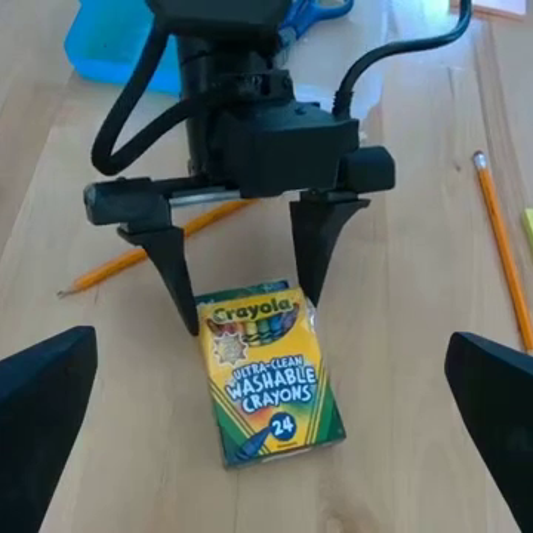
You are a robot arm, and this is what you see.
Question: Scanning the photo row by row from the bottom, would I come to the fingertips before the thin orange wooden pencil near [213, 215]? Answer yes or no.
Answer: Yes.

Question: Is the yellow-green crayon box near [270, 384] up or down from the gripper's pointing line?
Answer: For pointing at the yellow-green crayon box near [270, 384], the required vertical shift in the gripper frame is down.

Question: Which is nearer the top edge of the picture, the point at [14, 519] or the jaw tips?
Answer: The jaw tips are nearer the top of the picture than the point at [14, 519].

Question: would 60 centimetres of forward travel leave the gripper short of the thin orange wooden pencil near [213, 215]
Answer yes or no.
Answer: no

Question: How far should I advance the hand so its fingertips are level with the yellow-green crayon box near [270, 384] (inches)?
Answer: The axial distance from the jaws to the yellow-green crayon box near [270, 384] is 5.8 inches.

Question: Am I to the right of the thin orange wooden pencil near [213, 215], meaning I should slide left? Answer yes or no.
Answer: yes

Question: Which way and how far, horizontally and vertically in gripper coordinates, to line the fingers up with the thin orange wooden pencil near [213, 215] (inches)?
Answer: To line the gripper up with the thin orange wooden pencil near [213, 215] in its own frame, it should move 0.9 inches to the left and 1.2 inches down.

